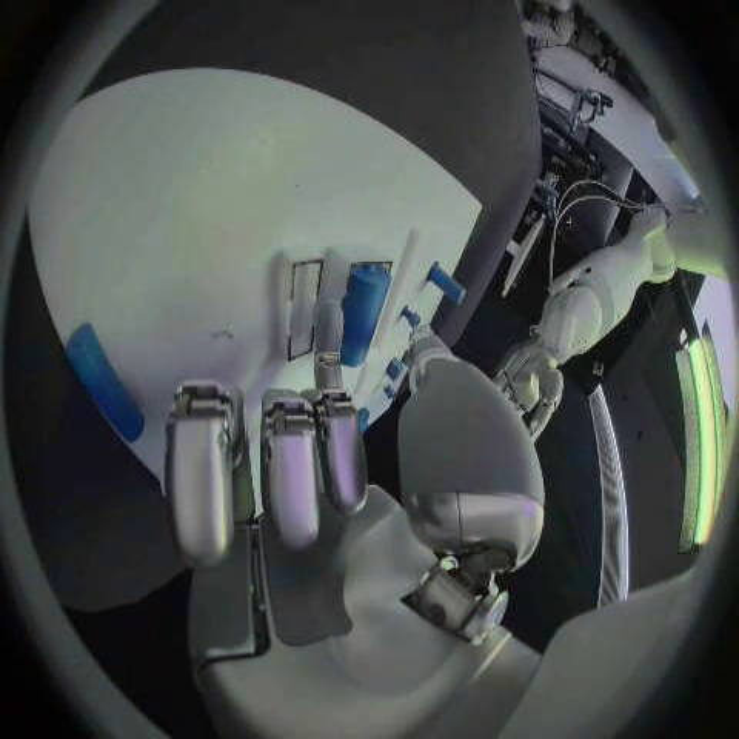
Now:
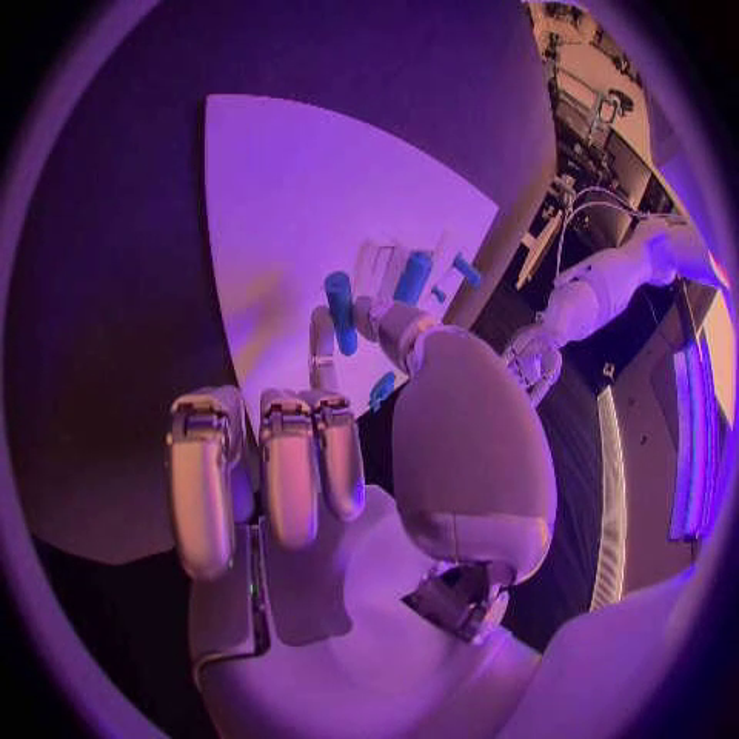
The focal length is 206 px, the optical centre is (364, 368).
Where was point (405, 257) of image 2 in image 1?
[345, 275]
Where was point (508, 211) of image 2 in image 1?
[493, 213]
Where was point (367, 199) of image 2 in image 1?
[266, 193]
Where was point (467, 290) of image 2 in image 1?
[448, 307]
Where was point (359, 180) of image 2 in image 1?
[246, 165]
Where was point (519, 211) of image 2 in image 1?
[504, 214]
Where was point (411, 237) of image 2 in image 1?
[359, 246]
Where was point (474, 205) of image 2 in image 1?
[451, 201]
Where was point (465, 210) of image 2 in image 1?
[439, 207]
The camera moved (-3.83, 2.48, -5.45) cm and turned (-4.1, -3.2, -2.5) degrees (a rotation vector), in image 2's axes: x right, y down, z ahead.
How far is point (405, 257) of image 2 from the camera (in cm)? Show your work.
Match in image 1: (345, 275)
Lens distortion: too large to triangulate
Depth by eye ≈ 16.7 cm
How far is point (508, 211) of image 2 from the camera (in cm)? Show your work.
Match in image 1: (493, 213)
Lens distortion: too large to triangulate
Depth by eye ≈ 29.8 cm
